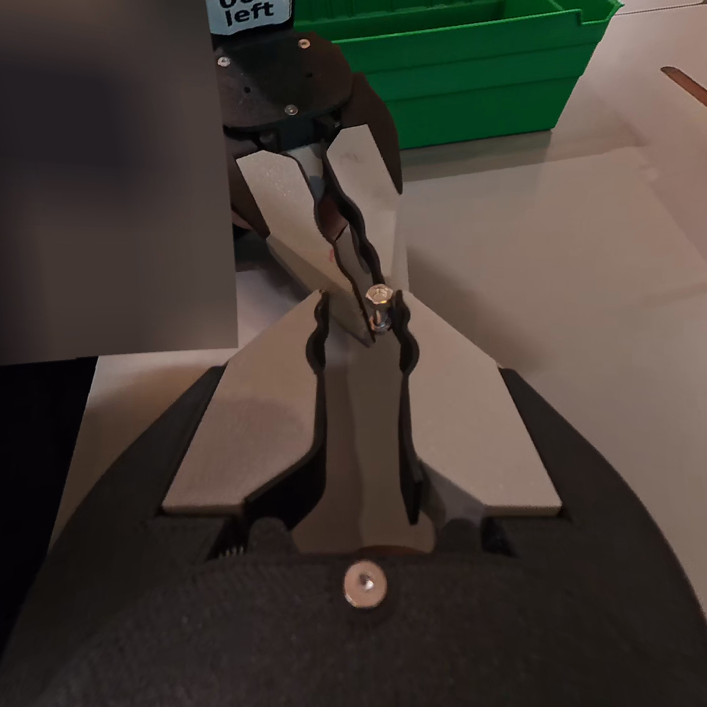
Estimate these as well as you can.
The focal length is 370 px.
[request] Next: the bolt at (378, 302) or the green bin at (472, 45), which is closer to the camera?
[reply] The bolt.
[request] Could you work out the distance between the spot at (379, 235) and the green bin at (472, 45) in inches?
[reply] 9.3 inches.
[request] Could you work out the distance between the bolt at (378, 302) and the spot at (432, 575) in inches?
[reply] 4.2 inches.
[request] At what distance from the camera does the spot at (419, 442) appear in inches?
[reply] 3.0 inches.
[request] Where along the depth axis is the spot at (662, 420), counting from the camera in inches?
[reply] 8.4 inches.
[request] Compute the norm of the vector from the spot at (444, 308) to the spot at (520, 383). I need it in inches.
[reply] 7.1 inches.
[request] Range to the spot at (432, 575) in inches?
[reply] 2.1 inches.
